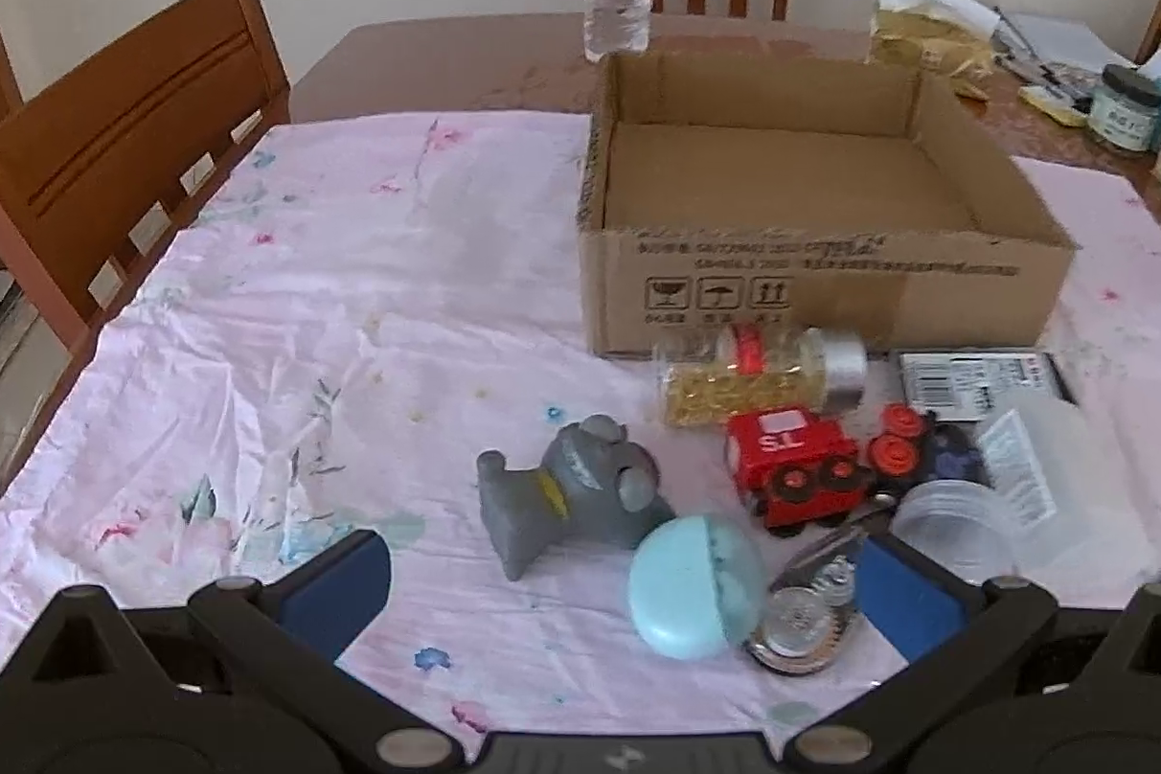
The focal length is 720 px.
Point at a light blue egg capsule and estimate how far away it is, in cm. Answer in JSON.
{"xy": [695, 598], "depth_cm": 24.2}
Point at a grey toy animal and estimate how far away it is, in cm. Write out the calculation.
Position in the image: (576, 492)
Endpoints: (484, 525), (658, 467)
Size in the image = √((658 − 484)² + (525 − 467)²) = 183 px
Actual size ≈ 7.2 cm
Distance from the camera = focal length × actual size / size in the image = 720 × 7.2 / 183 = 28.3 cm
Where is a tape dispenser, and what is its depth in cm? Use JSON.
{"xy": [810, 612], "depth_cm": 25.2}
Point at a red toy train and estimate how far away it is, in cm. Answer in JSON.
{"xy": [791, 464], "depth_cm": 28.4}
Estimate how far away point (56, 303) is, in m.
0.409
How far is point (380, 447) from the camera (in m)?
0.317
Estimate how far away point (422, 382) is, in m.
0.347
